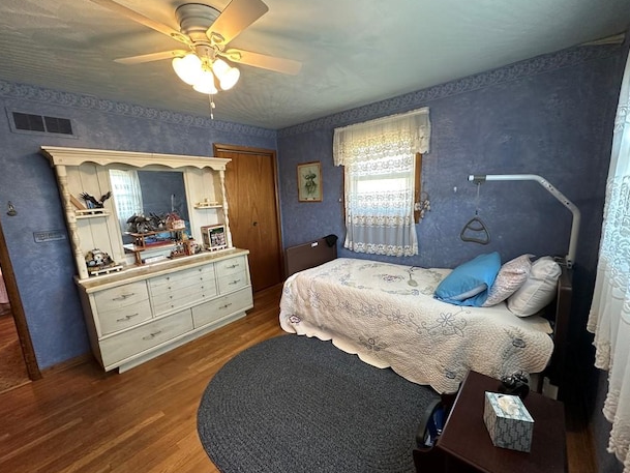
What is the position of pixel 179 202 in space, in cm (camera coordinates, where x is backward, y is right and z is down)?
(-299, -152, -38)

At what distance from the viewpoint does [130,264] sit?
2.63 m

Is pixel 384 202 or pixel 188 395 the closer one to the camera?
pixel 188 395

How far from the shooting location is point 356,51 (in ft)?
5.83

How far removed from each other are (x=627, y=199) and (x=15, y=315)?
148 inches

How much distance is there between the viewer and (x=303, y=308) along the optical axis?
2678 millimetres

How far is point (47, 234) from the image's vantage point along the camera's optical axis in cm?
221

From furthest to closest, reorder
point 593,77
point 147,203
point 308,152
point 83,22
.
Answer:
point 308,152
point 147,203
point 593,77
point 83,22

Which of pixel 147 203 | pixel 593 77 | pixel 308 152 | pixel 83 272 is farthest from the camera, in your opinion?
pixel 308 152

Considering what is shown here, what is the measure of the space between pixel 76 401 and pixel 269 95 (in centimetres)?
292

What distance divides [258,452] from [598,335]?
174 cm

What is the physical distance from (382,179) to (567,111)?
59.5 inches

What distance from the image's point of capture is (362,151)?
9.93 ft

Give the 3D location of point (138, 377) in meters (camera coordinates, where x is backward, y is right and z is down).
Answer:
(-2.17, -1.46, 1.17)

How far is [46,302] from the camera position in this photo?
2.23 metres

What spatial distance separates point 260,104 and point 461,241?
2413 mm

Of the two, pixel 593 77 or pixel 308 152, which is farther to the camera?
pixel 308 152

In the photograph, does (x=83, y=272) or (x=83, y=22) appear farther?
(x=83, y=272)

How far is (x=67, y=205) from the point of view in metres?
2.16

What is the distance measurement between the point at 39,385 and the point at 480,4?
158 inches

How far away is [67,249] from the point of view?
231 cm

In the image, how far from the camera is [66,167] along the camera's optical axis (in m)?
2.25

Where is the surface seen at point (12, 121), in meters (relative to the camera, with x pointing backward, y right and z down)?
(-2.03, -2.29, -0.87)
